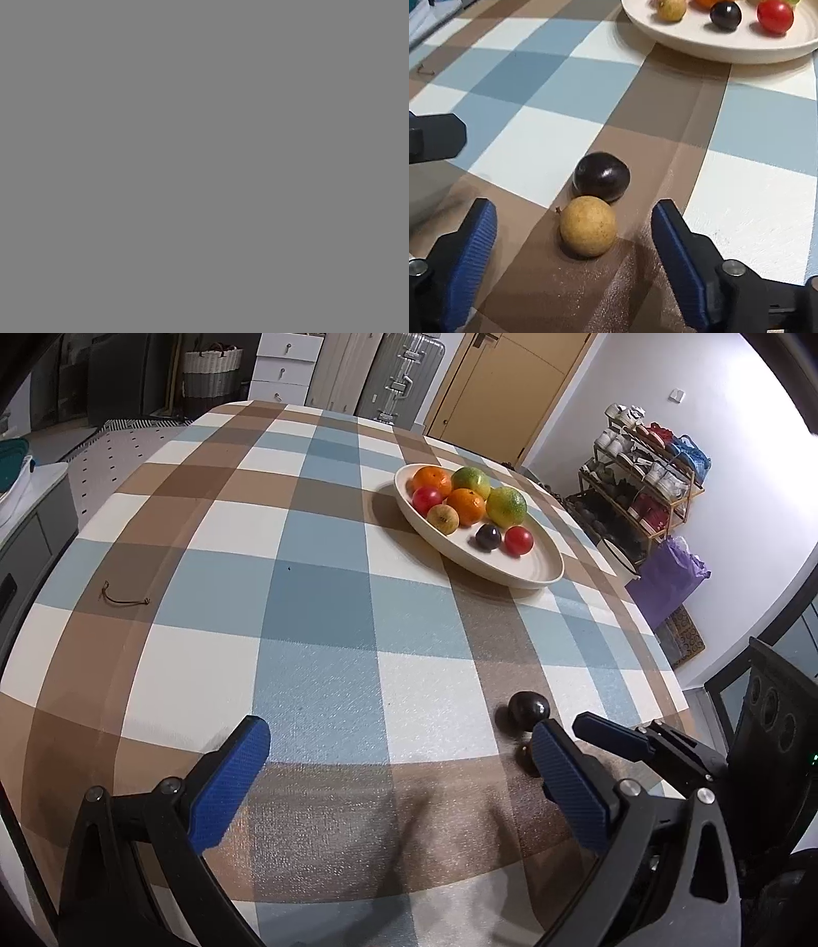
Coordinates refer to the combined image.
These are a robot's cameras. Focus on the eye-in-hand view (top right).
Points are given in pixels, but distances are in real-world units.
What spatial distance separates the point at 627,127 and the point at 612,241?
0.08 metres

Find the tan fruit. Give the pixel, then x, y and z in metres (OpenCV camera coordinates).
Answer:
[588, 226], at (-0.010, 0.025, 0.131)

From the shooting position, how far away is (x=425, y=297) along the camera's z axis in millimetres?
65

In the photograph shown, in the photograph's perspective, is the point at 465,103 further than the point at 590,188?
Yes

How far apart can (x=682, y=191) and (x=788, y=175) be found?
60 mm

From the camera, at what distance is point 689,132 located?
18.4 centimetres

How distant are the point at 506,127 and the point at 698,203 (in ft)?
0.45

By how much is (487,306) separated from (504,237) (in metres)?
0.04

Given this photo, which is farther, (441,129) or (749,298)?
(441,129)

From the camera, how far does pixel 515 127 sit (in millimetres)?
211

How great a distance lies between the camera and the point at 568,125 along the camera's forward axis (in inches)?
7.98

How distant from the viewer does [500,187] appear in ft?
0.59

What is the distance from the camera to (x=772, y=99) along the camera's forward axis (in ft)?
0.62

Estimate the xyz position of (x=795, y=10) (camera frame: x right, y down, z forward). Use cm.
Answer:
(18.5, -14.3, 24.8)

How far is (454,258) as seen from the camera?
7.9 cm

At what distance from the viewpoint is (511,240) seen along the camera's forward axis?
6.14 inches

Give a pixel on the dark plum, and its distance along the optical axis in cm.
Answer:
(601, 176), 14.8 cm

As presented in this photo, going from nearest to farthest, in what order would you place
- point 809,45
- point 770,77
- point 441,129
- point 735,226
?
point 441,129
point 735,226
point 809,45
point 770,77

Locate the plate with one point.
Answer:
(812, 38)

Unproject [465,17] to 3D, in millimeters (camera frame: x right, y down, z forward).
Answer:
(-207, -209, 380)
